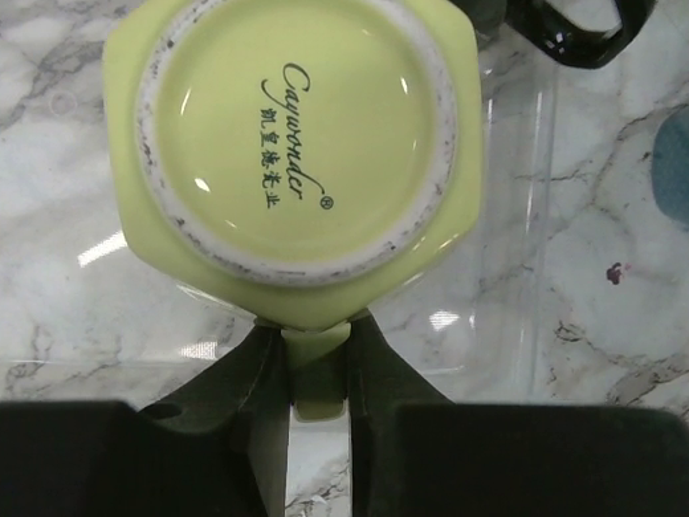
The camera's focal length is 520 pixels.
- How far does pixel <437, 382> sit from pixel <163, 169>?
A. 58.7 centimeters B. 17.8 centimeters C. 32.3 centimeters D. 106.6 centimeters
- B
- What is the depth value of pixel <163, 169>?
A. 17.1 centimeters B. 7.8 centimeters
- B
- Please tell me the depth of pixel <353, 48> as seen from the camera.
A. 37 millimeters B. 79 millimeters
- B
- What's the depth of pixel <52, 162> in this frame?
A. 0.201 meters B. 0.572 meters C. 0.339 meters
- A
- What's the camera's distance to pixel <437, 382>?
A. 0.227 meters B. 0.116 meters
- A
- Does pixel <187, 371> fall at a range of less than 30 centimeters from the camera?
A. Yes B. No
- A
